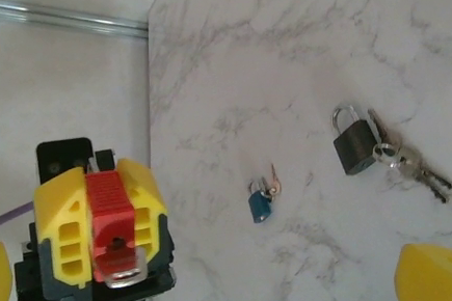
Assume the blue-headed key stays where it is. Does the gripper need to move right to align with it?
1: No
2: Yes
2
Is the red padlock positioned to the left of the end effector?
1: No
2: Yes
2
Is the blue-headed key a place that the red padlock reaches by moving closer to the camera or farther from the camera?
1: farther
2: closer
1
